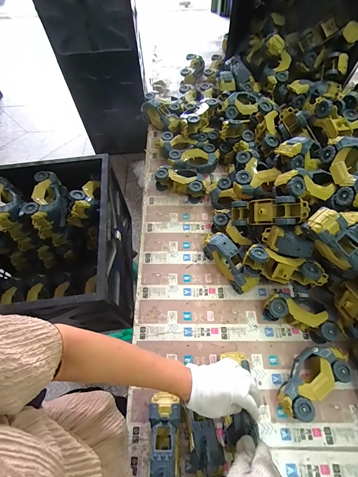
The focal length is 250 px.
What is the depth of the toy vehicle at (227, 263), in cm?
61.3
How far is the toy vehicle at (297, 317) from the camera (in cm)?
57.1
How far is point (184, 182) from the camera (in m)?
0.725
